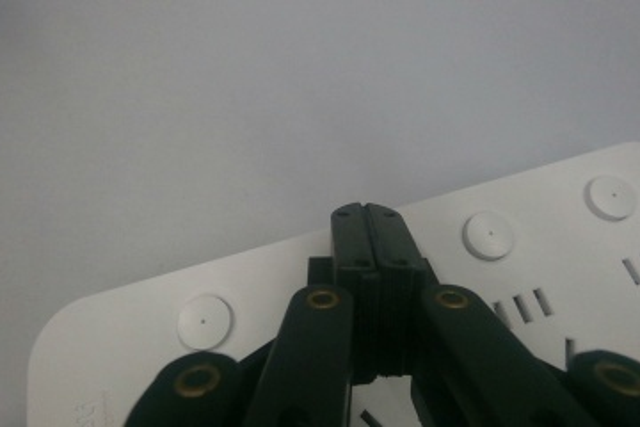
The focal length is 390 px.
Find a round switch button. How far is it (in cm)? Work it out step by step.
Pixel: (488, 235)
Opposite edges: (463, 236), (512, 236)
Span in the image = 512 - 463 = 49 px
Actual span ~ 1.4 cm
Depth = focal length * actual span / span in the image = 390 * 1.4 / 49 = 11.1 cm
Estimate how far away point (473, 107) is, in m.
0.17
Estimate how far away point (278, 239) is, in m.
0.15
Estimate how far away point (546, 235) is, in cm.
11.4
